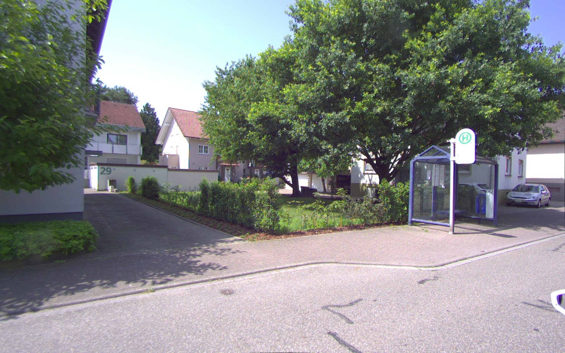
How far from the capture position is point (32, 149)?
464 cm

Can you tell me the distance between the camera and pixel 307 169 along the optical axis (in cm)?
4093

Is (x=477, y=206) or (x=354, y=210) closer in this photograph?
(x=354, y=210)

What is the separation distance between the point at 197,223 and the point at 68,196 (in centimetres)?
331

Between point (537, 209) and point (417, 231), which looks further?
point (537, 209)

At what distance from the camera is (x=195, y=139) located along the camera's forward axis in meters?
37.9

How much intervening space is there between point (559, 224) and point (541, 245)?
16.9 ft

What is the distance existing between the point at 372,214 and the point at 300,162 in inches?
1099

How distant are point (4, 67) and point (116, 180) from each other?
25.7 meters

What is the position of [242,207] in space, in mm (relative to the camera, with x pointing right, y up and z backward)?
(-1260, -822, -8672)

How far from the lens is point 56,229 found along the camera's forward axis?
497 cm

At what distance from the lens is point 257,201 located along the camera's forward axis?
311 inches

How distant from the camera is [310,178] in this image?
41.1 m

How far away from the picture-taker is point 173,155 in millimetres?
39541

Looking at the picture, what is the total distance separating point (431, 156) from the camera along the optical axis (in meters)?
9.11

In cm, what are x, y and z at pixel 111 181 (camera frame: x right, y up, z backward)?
(-1510, -21, -2533)

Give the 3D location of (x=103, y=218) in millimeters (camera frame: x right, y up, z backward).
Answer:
(-5777, -1224, -9247)

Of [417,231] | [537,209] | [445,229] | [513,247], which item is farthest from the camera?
[537,209]

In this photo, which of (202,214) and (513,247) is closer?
(513,247)

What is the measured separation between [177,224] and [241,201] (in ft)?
6.75

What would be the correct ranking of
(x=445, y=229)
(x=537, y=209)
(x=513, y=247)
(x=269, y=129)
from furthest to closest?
(x=537, y=209)
(x=269, y=129)
(x=445, y=229)
(x=513, y=247)

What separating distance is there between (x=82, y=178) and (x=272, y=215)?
4.94 meters

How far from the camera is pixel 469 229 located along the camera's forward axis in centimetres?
895
